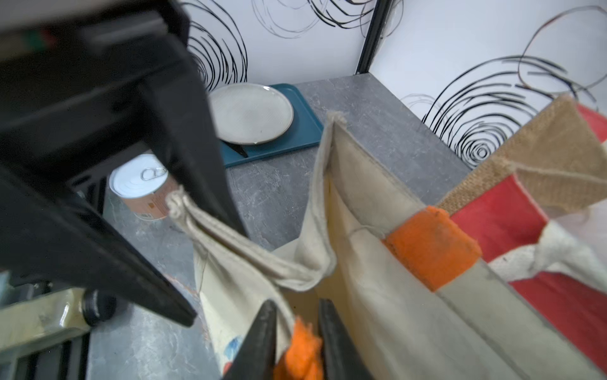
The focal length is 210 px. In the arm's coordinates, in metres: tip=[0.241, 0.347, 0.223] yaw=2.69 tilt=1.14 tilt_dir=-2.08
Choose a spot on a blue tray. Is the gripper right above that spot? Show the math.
Blue tray: at (302, 135)
Going straight down, the gripper lands at: (276, 348)
Offset right in the picture ~ 0.031 m
Offset up in the picture ~ 0.366 m
Picture right, in the arm's axes = (cos(yaw), sin(yaw)) = (cos(2.69), sin(2.69)) = (-0.900, 0.436)
Picture up, in the arm's axes = (-sin(yaw), cos(yaw)) = (-0.436, -0.900)
Move = offset right * picture right + offset up * picture up = 0.031 * (-0.900, 0.436) + 0.366 * (-0.436, -0.900) = (-0.187, -0.316) m
Goal = tip + move = (0.241, 0.347) + (-0.187, -0.316) = (0.054, 0.031) m
Distance to move = sqrt((-0.187)**2 + (-0.316)**2) = 0.367 m
Lined up (within 0.02 m)? 0.367 >= 0.02, so no
